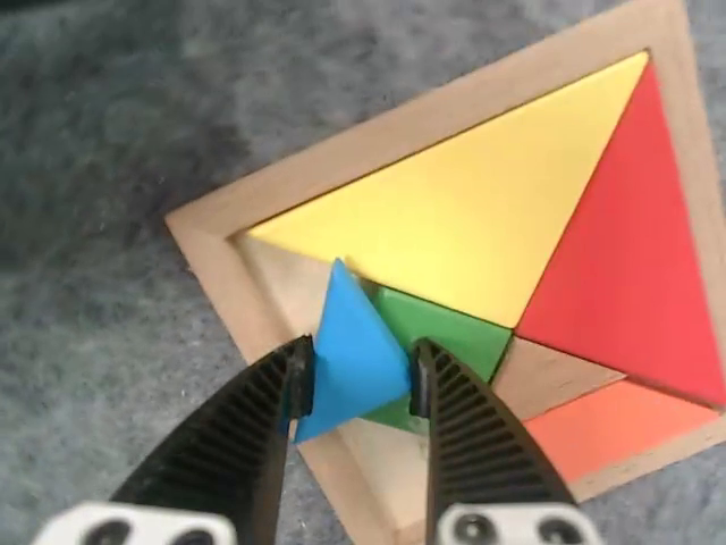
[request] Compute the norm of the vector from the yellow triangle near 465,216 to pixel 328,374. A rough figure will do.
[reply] 2 inches
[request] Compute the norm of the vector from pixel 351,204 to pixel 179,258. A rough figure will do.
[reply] 2 inches
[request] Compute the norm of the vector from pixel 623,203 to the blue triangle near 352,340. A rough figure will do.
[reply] 3 inches
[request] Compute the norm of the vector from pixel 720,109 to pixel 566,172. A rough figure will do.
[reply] 2 inches
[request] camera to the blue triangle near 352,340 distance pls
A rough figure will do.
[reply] 5 inches
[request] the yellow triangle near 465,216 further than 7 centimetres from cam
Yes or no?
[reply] yes
